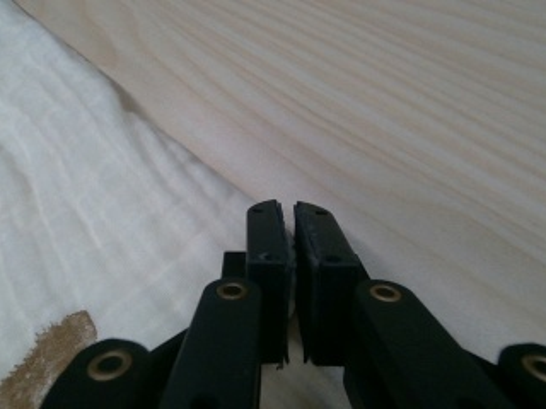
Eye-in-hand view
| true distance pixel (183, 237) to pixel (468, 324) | 8.7 cm |
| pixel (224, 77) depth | 15.1 cm |
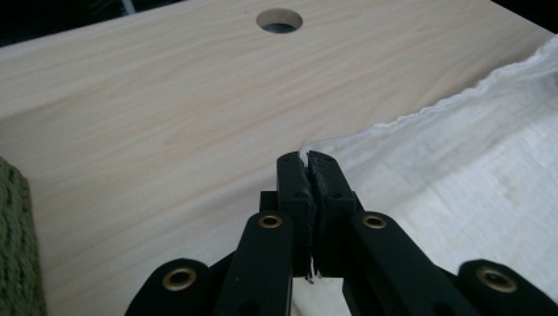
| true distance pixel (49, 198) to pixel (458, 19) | 41.7 cm |
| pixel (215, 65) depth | 25.7 cm |
